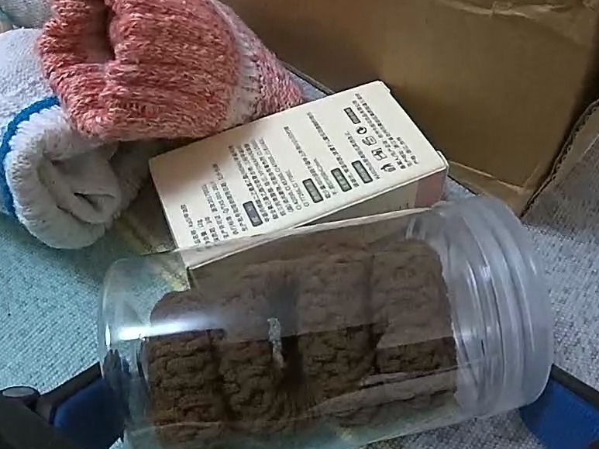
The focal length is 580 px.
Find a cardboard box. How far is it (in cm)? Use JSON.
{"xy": [342, 155], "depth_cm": 16.2}
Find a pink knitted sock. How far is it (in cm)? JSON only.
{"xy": [140, 53], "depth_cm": 12.9}
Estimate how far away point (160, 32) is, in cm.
13.3
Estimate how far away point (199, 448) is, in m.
0.107
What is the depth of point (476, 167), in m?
0.177
